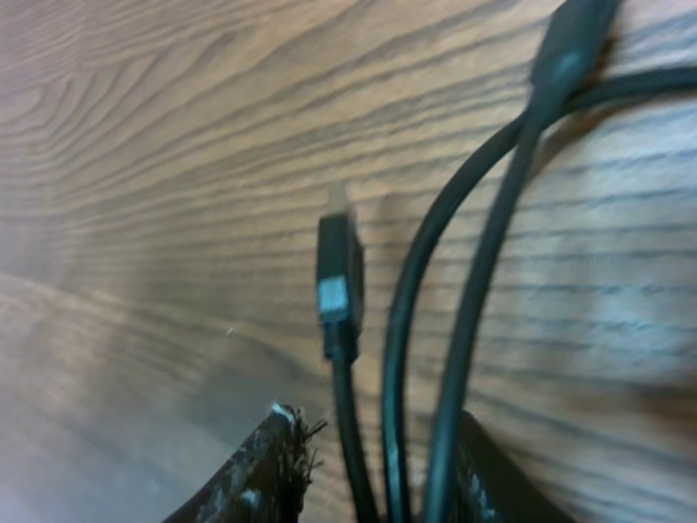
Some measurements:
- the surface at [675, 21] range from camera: 10.1 centimetres
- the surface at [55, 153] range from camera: 29.4 centimetres
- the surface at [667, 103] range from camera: 10.2 centimetres
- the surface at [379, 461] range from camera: 14.7 centimetres
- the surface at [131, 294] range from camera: 23.8 centimetres
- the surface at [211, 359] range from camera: 19.9 centimetres
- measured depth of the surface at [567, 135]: 11.5 centimetres
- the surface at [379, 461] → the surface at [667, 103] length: 12.6 centimetres
